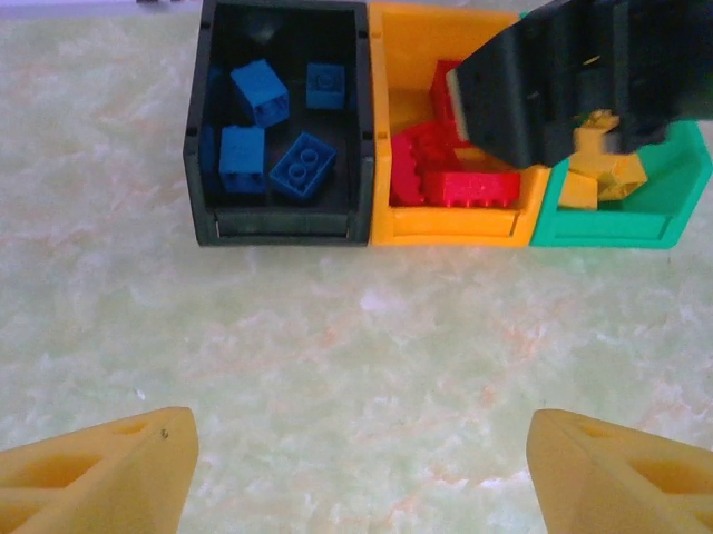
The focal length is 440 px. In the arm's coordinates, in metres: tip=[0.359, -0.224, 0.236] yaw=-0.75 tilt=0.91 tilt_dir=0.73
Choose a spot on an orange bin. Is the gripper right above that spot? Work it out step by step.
Orange bin: at (412, 36)
Going straight down, the gripper lands at: (323, 432)
Error right in the image ≈ 0.056 m
Error up in the image ≈ 0.295 m
Image right, in the arm's axes = (cos(yaw), sin(yaw)) = (cos(-0.75), sin(-0.75)) = (0.732, -0.682)
Image up, in the arm's axes = (-sin(yaw), cos(yaw)) = (0.682, 0.732)
Move = error right * image right + error up * image up = 0.056 * (0.732, -0.682) + 0.295 * (0.682, 0.732) = (0.242, 0.178) m
New position = tip + move = (0.359, -0.224) + (0.242, 0.178) = (0.601, -0.046) m
Length of the move = sqrt(0.242^2 + 0.178^2) = 0.300 m
Lined up (within 0.02 m)? 0.300 >= 0.02, so no
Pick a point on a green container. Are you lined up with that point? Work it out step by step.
Green container: at (650, 219)
Going straight down, the gripper lands at: (323, 432)
Error right in the image ≈ 0.240 m
Error up in the image ≈ 0.154 m
Image right, in the arm's axes = (cos(yaw), sin(yaw)) = (cos(-0.75), sin(-0.75)) = (0.732, -0.682)
Image up, in the arm's axes = (-sin(yaw), cos(yaw)) = (0.682, 0.732)
Move = error right * image right + error up * image up = 0.240 * (0.732, -0.682) + 0.154 * (0.682, 0.732) = (0.281, -0.051) m
New position = tip + move = (0.359, -0.224) + (0.281, -0.051) = (0.640, -0.275) m
Length of the move = sqrt(0.281^2 + (-0.051)^2) = 0.286 m
Lined up (within 0.02 m)? 0.286 >= 0.02, so no
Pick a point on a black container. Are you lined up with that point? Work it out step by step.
Black container: at (291, 33)
Going straight down, the gripper lands at: (323, 432)
Error right in the image ≈ -0.040 m
Error up in the image ≈ 0.291 m
Image right, in the arm's axes = (cos(yaw), sin(yaw)) = (cos(-0.75), sin(-0.75)) = (0.732, -0.682)
Image up, in the arm's axes = (-sin(yaw), cos(yaw)) = (0.682, 0.732)
Move = error right * image right + error up * image up = -0.040 * (0.732, -0.682) + 0.291 * (0.682, 0.732) = (0.169, 0.240) m
New position = tip + move = (0.359, -0.224) + (0.169, 0.240) = (0.528, 0.016) m
Length of the move = sqrt(0.169^2 + 0.240^2) = 0.294 m
Lined up (within 0.02 m)? 0.294 >= 0.02, so no
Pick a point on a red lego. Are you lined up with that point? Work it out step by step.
Red lego: at (449, 189)
Going straight down, the gripper lands at: (323, 432)
Error right in the image ≈ 0.079 m
Error up in the image ≈ 0.160 m
Image right, in the arm's axes = (cos(yaw), sin(yaw)) = (cos(-0.75), sin(-0.75)) = (0.732, -0.682)
Image up, in the arm's axes = (-sin(yaw), cos(yaw)) = (0.682, 0.732)
Move = error right * image right + error up * image up = 0.079 * (0.732, -0.682) + 0.160 * (0.682, 0.732) = (0.167, 0.063) m
New position = tip + move = (0.359, -0.224) + (0.167, 0.063) = (0.526, -0.161) m
Length of the move = sqrt(0.167^2 + 0.063^2) = 0.178 m
Lined up (within 0.02 m)? 0.178 >= 0.02, so no
